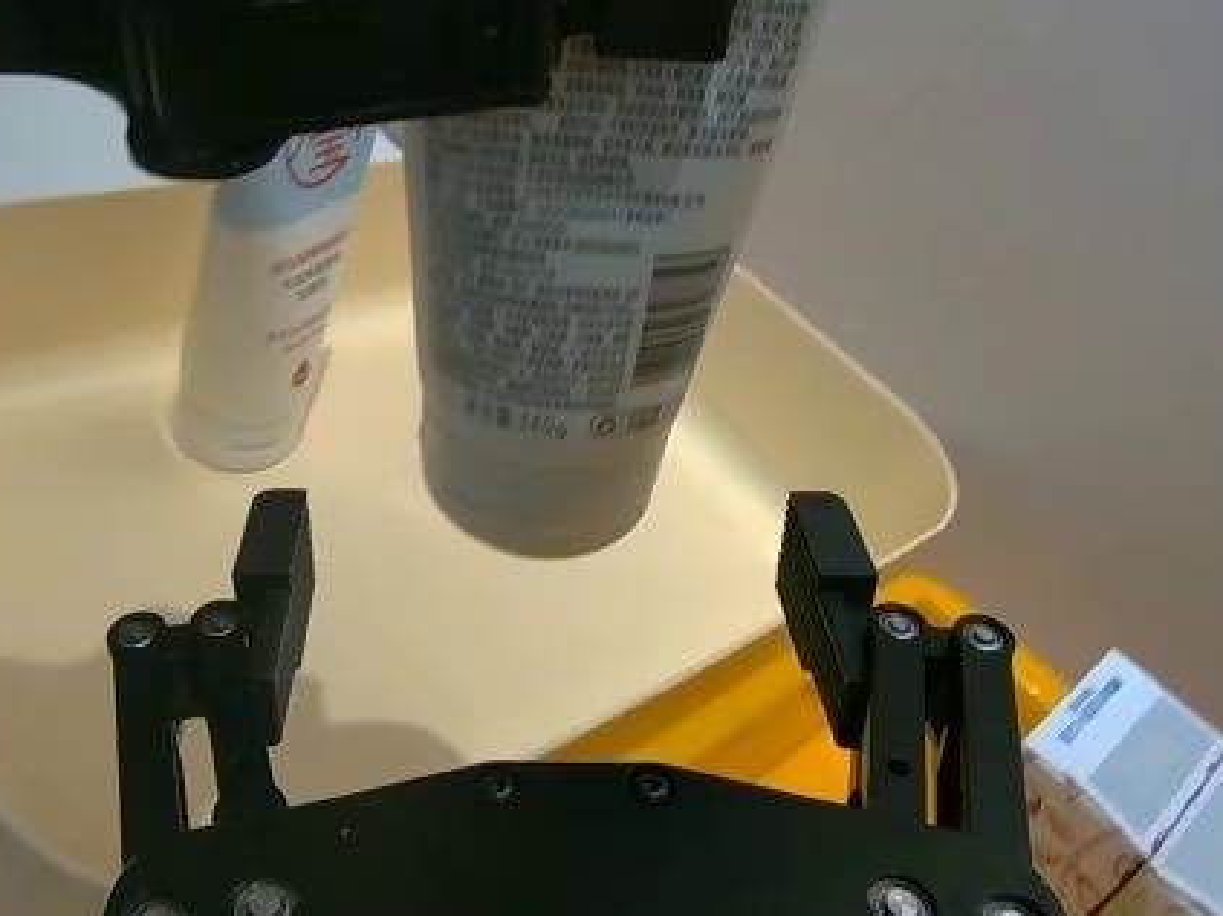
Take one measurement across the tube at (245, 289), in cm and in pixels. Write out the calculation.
Physical size ~ 4.7 cm
Opposite edges: (199, 279), (332, 308)
Apparent size = sqrt((332 - 199)**2 + (308 - 279)**2) = 136 px
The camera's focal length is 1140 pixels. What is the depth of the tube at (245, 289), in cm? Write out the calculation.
Depth = focal length * physical size / apparent size = 1140 * 4.7 / 136 = 39.4 cm
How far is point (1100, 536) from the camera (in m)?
0.388
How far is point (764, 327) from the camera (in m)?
0.480
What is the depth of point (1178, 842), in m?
0.268
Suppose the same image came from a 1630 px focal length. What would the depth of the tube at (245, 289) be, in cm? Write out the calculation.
Depth = focal length * physical size / apparent size = 1630 * 4.7 / 136 = 56.3 cm
